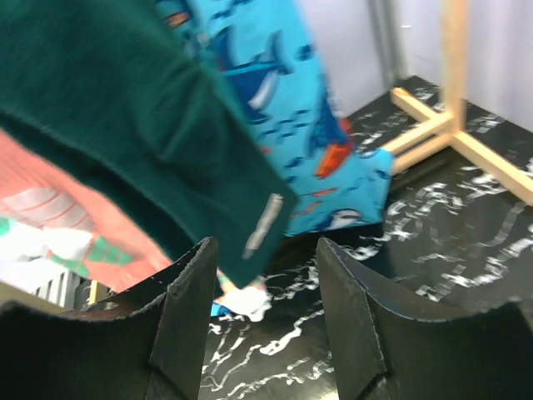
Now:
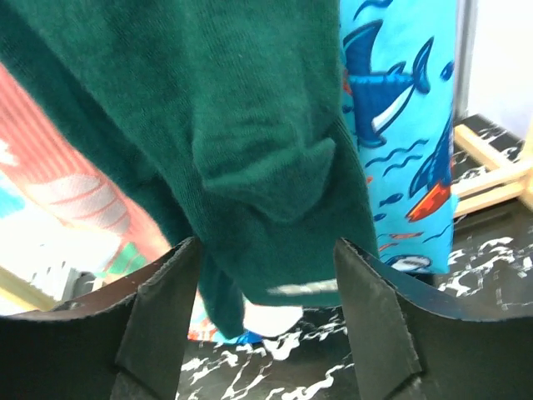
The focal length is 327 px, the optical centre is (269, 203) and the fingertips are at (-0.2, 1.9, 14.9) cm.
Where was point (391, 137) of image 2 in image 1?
[274, 112]
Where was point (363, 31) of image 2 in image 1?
[221, 35]
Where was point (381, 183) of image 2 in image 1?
[278, 151]
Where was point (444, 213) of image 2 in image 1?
[350, 167]
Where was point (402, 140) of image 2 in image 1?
[283, 113]
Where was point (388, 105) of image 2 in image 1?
[256, 88]
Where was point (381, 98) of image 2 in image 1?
[249, 84]
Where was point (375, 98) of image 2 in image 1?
[243, 85]
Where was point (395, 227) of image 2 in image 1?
[310, 186]
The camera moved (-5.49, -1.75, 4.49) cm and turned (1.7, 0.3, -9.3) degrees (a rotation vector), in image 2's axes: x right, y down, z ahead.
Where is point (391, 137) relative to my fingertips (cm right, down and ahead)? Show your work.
In image 1: (274, 112)
Lens distortion: small
With the camera's turn undone = (274, 112) rotated by (-1.7, -0.3, 9.3) degrees = (286, 124)
Shift in x = 286 - 391 = -105 px
Pixels from centre = 286 - 269 = 17 px
Depth = (focal length * move right - pixels from centre * move ahead) / shift = (327 * (-5.49) - 17 * 4.49) / (-105) = (-1795.23 - 76.33) / (-105) = -1871.56 / (-105) = 17.8 cm
Right of the camera = (x - centre x) * depth / focal length = (391 - 269) * 17.8 / 327 = 6.6 cm
Down from the camera = (y - centre y) * depth / focal length = (137 - 203) * 17.8 / 327 = -3.6 cm
From the fingertips = (right, down, depth) - fingertips = (6.6, -3.6, 17.8) - (-0.2, 1.9, 14.9) = (6.8, -5.5, 2.9) cm
Between the fingers? no
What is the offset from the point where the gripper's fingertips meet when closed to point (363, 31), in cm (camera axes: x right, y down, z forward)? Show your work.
In image 1: (221, 35)
Lens distortion: small
With the camera's turn undone = (221, 35) rotated by (-1.7, -0.3, 9.3) degrees = (247, 41)
Shift in x = 247 - 363 = -116 px
Pixels from centre = 247 - 269 = -22 px
Depth = (focal length * move right - pixels from centre * move ahead) / shift = (327 * (-5.49) - (-22) * 4.49) / (-116) = (-1795.23 - (-98.78)) / (-116) = -1696.45 / (-116) = 14.6 cm
Right of the camera = (x - centre x) * depth / focal length = (363 - 269) * 14.6 / 327 = 4.2 cm
Down from the camera = (y - centre y) * depth / focal length = (31 - 203) * 14.6 / 327 = -7.7 cm
From the fingertips = (right, down, depth) - fingertips = (4.2, -7.7, 14.6) - (-0.2, 1.9, 14.9) = (4.4, -9.6, -0.3) cm
Between the fingers? no
